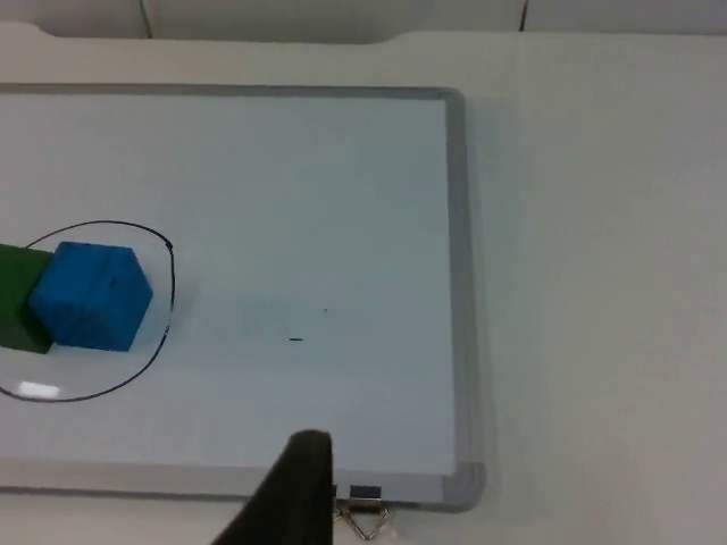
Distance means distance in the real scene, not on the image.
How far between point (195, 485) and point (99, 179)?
293mm

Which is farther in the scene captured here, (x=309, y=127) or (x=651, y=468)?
(x=309, y=127)

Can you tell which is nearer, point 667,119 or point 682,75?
point 667,119

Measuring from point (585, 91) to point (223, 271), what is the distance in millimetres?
373

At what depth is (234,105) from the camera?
636 millimetres

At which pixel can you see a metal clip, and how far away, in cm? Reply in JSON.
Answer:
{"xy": [366, 521], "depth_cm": 39.2}

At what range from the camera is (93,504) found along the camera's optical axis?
15.93 inches

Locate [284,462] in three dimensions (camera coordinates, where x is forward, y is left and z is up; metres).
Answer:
(0.102, 0.011, -0.025)

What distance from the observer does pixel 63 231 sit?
0.540 meters

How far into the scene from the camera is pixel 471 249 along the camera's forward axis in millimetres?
516

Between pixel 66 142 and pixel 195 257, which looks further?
pixel 66 142

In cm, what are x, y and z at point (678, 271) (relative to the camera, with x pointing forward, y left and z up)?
(49.9, -22.6, 1.4)

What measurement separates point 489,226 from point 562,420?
17.0 centimetres

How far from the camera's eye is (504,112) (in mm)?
622

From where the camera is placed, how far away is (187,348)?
1.528 feet

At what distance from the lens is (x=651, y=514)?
0.389 metres

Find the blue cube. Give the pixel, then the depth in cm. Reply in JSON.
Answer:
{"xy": [91, 295], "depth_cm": 43.0}

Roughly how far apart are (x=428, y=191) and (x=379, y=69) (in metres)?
0.184

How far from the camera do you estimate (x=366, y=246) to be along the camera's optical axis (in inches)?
20.39
